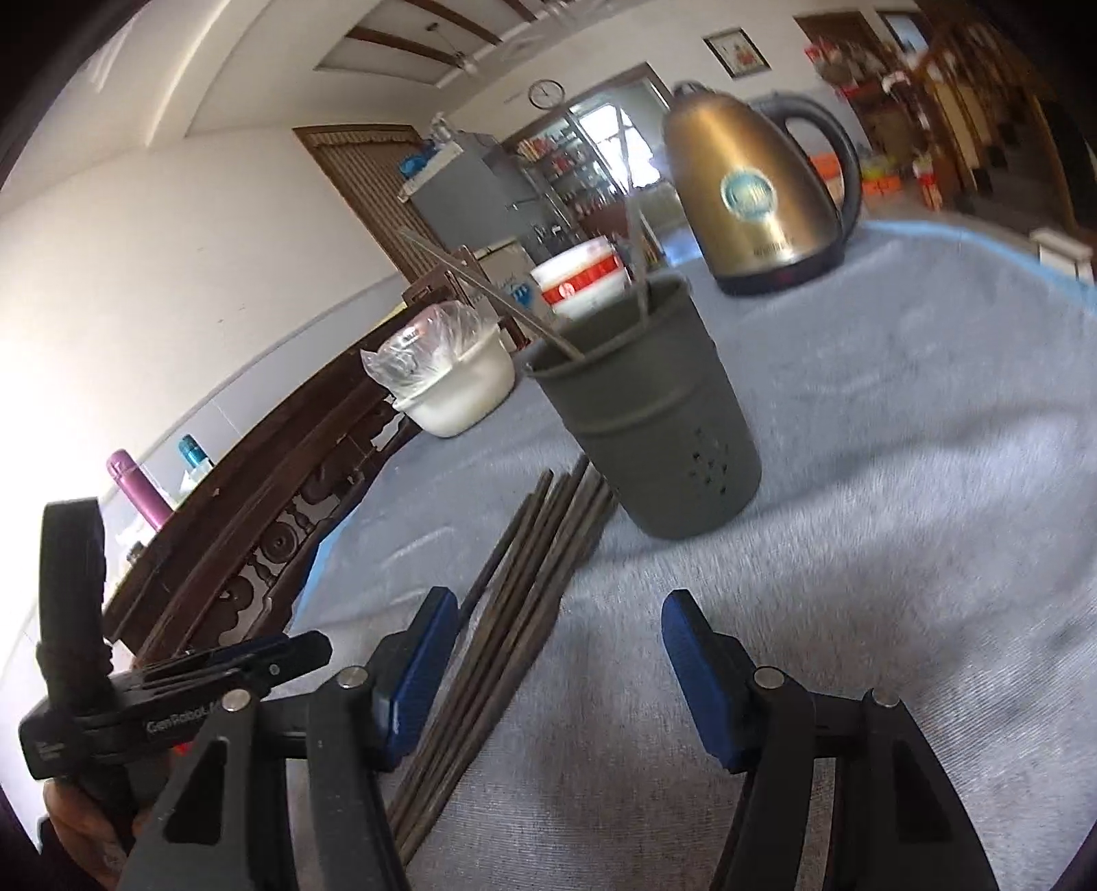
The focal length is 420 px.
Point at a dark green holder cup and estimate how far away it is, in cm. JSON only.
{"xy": [649, 404], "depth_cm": 15.1}
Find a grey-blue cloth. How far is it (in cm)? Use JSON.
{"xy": [916, 543], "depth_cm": 11.3}
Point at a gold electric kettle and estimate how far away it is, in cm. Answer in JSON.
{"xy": [767, 224], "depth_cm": 29.6}
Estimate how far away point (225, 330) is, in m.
1.30
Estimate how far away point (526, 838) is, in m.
0.12
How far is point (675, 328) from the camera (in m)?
0.14
